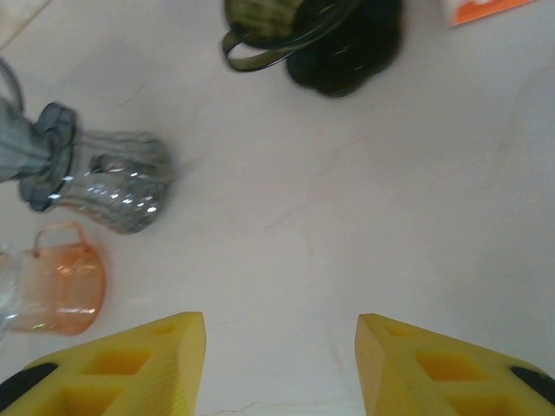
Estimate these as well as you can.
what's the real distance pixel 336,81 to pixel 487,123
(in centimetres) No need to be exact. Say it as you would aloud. Eleven centimetres
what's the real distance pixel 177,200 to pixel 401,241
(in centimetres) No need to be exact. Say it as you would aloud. Twenty-two centimetres
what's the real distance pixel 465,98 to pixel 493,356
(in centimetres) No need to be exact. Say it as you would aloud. Nineteen centimetres
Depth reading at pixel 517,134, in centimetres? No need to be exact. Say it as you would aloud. Nineteen centimetres
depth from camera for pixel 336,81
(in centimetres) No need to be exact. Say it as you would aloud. Twenty-five centimetres
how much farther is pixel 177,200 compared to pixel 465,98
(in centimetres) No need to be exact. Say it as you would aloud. Thirteen centimetres
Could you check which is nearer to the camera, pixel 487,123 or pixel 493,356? Pixel 493,356
